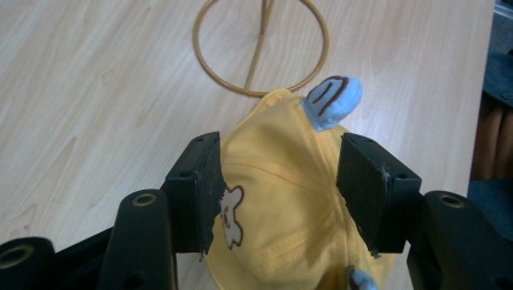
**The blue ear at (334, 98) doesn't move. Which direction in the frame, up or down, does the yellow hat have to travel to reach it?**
up

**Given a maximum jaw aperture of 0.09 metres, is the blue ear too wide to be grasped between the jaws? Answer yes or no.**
no

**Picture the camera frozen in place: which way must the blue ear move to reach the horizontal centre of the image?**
left

